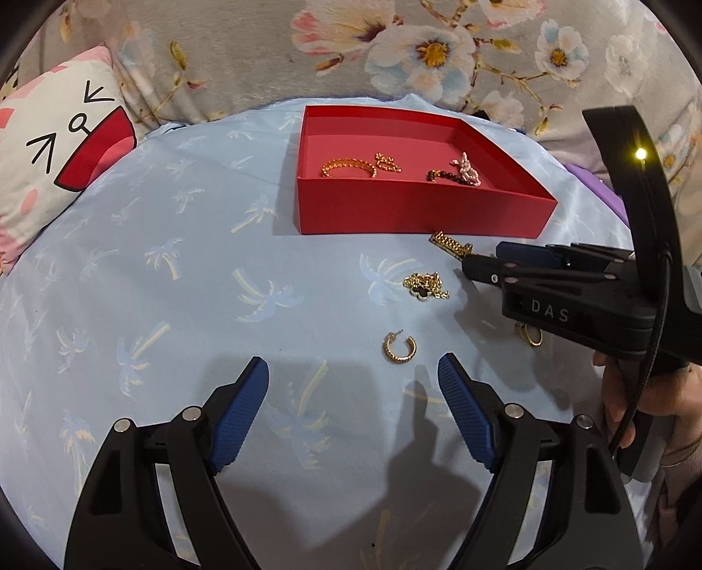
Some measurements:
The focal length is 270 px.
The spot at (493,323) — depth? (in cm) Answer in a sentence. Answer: The spot at (493,323) sits 15.9cm from the camera.
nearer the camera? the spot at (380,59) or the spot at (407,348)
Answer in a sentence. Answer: Of the spot at (380,59) and the spot at (407,348), the one in front from the camera's view is the spot at (407,348).
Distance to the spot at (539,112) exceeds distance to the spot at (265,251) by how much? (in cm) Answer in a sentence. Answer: Depth-wise, the spot at (539,112) exceeds the spot at (265,251) by 24.0cm.
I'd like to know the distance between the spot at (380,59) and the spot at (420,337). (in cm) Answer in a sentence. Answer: The segment joining the spot at (380,59) and the spot at (420,337) has a length of 49.9cm.
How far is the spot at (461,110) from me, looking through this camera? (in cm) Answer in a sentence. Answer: The distance between the lens and the spot at (461,110) is 47.4cm.
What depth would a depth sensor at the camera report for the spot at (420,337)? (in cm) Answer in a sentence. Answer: From where the picture was taken, the spot at (420,337) is about 15.0cm away.
